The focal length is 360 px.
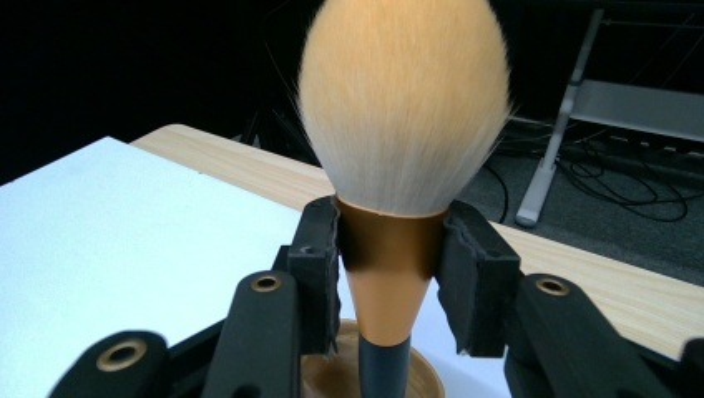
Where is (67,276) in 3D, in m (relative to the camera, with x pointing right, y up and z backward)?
(-0.250, -0.068, -0.315)

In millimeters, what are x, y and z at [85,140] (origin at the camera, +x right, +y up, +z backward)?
(-685, 152, -922)

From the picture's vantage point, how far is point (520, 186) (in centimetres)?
142.9

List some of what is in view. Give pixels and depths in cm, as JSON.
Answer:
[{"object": "brush", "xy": [402, 108], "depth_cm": 6.8}]

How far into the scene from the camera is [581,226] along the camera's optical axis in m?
1.241

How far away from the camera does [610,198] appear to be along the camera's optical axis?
1333 mm

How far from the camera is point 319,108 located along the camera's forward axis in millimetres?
77

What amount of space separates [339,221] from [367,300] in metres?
0.025

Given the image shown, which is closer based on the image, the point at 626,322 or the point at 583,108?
the point at 626,322

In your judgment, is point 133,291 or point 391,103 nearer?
point 391,103

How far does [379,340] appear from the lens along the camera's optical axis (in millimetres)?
113

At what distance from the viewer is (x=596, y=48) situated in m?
1.191

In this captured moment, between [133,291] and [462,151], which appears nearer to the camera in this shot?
[462,151]

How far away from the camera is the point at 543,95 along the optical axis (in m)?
1.593

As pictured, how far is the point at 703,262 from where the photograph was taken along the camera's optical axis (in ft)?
3.584

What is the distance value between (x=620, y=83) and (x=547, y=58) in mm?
335

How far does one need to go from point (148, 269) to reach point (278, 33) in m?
1.107

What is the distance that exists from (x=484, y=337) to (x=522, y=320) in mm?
13
